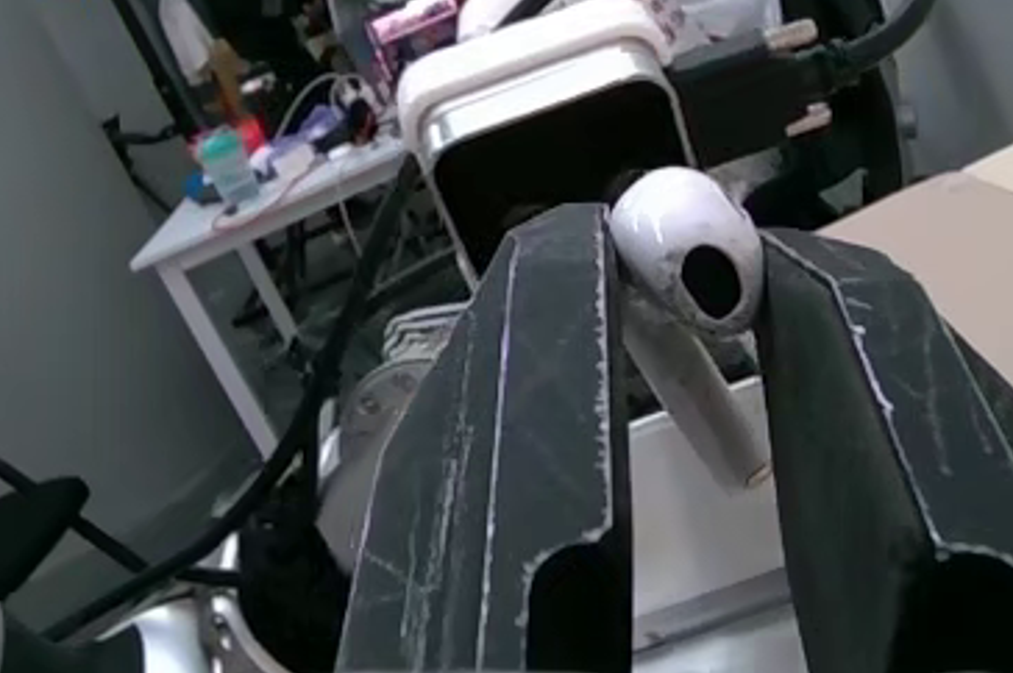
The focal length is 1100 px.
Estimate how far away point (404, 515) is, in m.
0.061
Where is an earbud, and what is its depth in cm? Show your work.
Position in the image: (686, 246)
Edges: (629, 188), (755, 314)
Span in pixels = √((755 − 629)² + (314 − 188)²) = 178 px
Real span ≈ 1.6 cm
Depth = focal length × real span / span in pixels = 1100 × 1.6 / 178 = 9.9 cm
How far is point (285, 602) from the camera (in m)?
0.310
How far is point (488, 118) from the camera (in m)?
0.178
